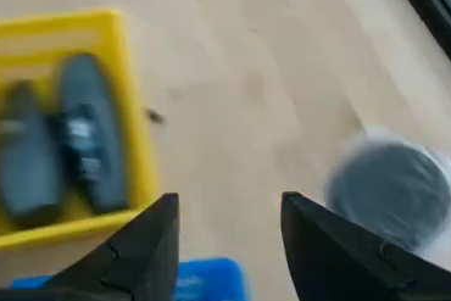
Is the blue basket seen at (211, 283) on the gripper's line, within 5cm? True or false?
False.
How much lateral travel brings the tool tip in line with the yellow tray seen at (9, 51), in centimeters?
Left: 13.8cm.
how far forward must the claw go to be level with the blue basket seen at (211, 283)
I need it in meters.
About 0.070m.
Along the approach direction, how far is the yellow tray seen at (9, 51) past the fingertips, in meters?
About 0.182m.
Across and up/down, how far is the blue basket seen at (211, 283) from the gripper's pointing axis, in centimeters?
Left: 0.1cm, then down: 8.5cm.
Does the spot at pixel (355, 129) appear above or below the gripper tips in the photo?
Above.
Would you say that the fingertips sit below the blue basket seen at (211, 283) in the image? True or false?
False.
